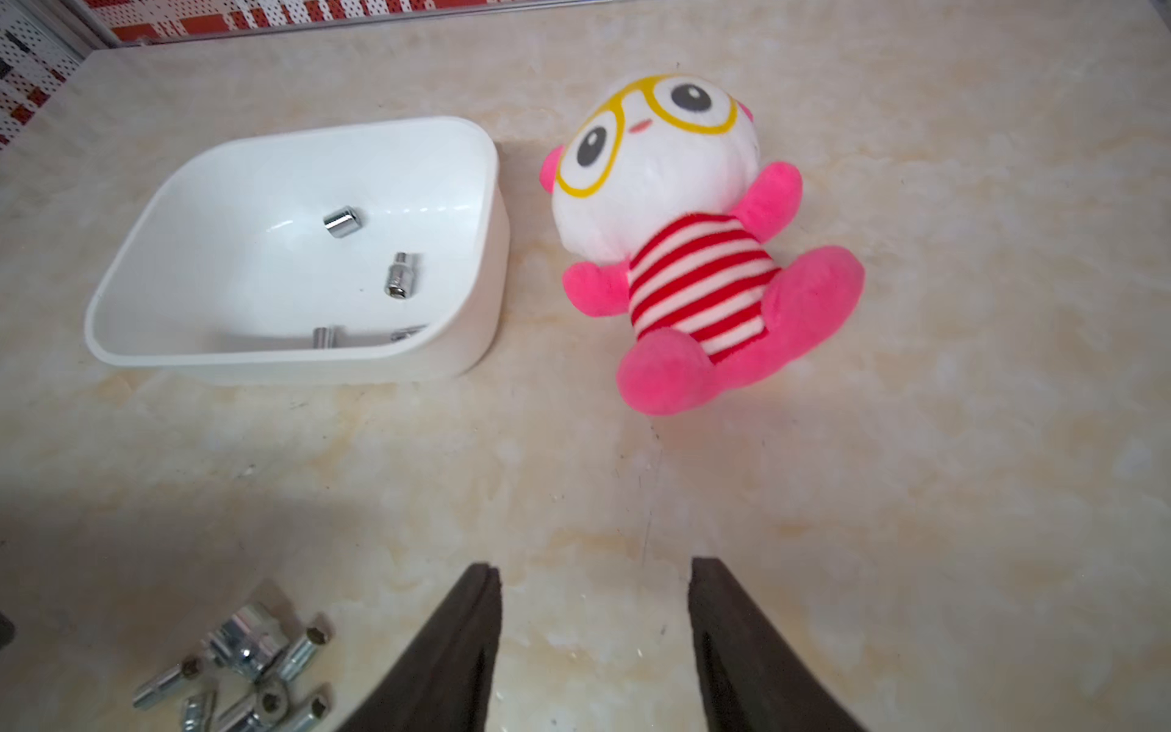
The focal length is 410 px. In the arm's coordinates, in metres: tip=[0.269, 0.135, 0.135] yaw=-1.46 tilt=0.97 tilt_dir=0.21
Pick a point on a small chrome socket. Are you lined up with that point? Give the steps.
Small chrome socket: pixel (185, 672)
Spot straight below the gripper: (625, 597)
Offset right in the picture ≈ -0.229 m
Offset up in the picture ≈ -0.036 m
Picture right, in the arm's axes = (cos(yaw), sin(yaw)) = (cos(-1.46), sin(-1.46)) = (0.111, -0.994)
Picture up, in the arm's axes = (-sin(yaw), cos(yaw)) = (0.994, 0.111)
Move = offset right * picture right + offset up * picture up = -0.229 * (0.111, -0.994) + (-0.036) * (0.994, 0.111) = (-0.061, 0.224) m
New position = tip + move = (0.269, 0.135) + (-0.061, 0.224) = (0.208, 0.359) m
Length of the move = sqrt((-0.061)^2 + 0.224^2) = 0.232 m
Lined up (within 0.02 m)? 0.232 >= 0.02, so no
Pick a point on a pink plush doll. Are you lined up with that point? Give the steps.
Pink plush doll: pixel (668, 204)
Spot straight below the gripper: (625, 597)
Offset right in the picture ≈ 0.033 m
Offset up in the picture ≈ 0.158 m
Picture right, in the arm's axes = (cos(yaw), sin(yaw)) = (cos(-1.46), sin(-1.46)) = (0.111, -0.994)
Picture up, in the arm's axes = (-sin(yaw), cos(yaw)) = (0.994, 0.111)
Move = offset right * picture right + offset up * picture up = 0.033 * (0.111, -0.994) + 0.158 * (0.994, 0.111) = (0.161, -0.015) m
New position = tip + move = (0.269, 0.135) + (0.161, -0.015) = (0.430, 0.120) m
Length of the move = sqrt(0.161^2 + (-0.015)^2) = 0.162 m
Lined up (within 0.02 m)? 0.162 >= 0.02, so no
